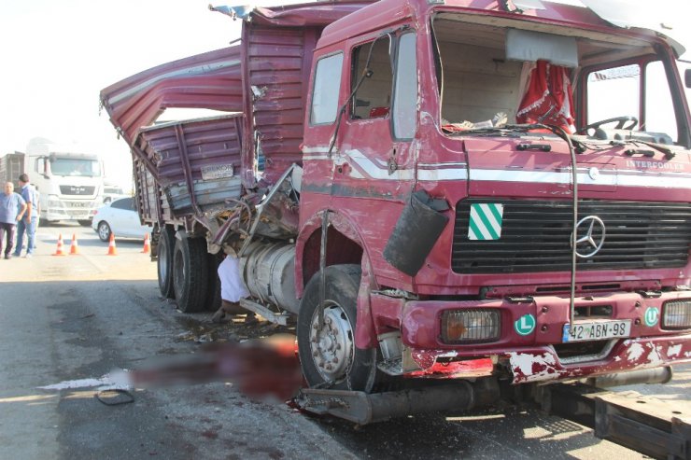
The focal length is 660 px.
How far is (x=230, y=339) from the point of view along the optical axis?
757 centimetres

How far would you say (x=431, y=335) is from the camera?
3744 mm

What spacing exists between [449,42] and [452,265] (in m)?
1.86

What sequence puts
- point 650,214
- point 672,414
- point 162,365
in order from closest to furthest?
point 672,414 < point 650,214 < point 162,365

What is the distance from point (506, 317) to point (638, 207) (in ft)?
3.83

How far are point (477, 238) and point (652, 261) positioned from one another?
1366mm

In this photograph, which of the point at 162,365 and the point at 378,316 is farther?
the point at 162,365

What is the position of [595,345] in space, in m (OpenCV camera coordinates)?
(1.60, 0.74, 4.24)

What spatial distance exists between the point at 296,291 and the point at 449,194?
7.48 ft

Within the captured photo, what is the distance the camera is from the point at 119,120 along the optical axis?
29.7 feet

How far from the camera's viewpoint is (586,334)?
3986 mm

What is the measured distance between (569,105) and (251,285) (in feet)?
12.8

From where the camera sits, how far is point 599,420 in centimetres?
390

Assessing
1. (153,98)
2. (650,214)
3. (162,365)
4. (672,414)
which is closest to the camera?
(672,414)

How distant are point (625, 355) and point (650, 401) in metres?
0.31

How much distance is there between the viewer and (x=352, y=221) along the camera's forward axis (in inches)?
183

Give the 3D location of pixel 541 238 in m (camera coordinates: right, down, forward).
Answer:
(1.18, 0.05, 4.00)

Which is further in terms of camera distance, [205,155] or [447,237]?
[205,155]

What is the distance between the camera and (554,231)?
4.02m

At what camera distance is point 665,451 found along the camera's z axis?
3.44 m

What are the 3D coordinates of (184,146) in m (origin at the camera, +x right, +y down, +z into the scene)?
(-1.99, -1.03, 8.16)

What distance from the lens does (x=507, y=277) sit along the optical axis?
396cm
